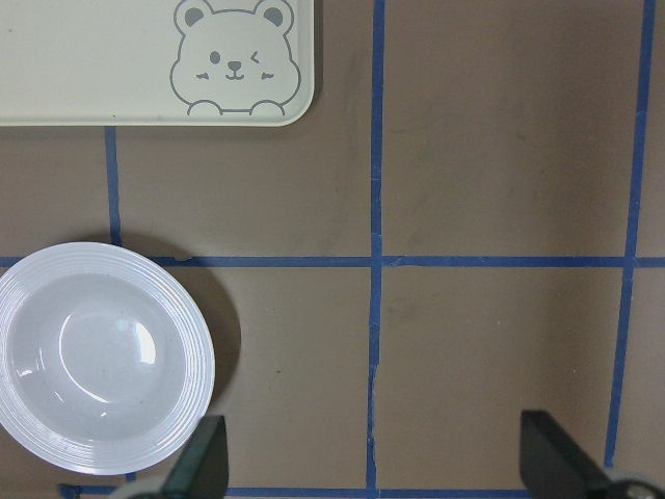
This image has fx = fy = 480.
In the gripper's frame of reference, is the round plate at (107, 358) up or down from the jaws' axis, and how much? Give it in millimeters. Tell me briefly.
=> Move 75 millimeters down.
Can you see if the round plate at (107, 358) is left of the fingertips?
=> Yes
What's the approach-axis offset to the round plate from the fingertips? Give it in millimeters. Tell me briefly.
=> 302 millimeters in the pointing direction.
